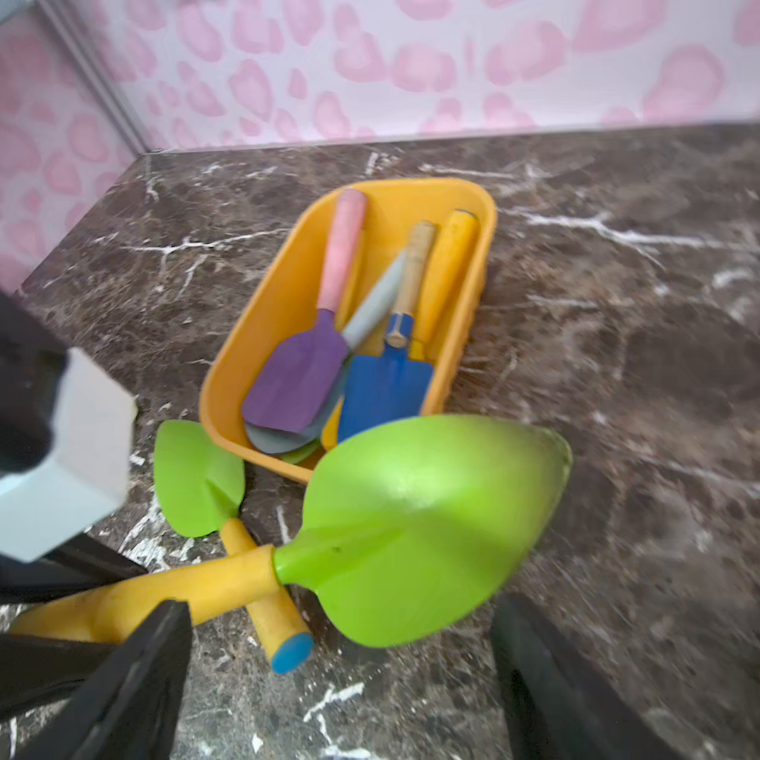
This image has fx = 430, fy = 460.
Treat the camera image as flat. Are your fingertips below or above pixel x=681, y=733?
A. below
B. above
B
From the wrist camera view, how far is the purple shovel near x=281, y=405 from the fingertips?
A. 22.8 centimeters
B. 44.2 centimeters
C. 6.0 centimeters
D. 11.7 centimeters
A
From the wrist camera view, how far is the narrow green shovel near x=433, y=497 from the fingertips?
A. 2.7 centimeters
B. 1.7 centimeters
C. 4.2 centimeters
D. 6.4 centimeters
D
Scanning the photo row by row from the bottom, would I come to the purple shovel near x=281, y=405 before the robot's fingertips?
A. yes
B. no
B
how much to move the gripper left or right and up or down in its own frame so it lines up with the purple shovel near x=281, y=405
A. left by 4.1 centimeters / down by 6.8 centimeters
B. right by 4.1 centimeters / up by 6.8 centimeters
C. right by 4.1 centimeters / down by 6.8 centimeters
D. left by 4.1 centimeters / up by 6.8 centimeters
A
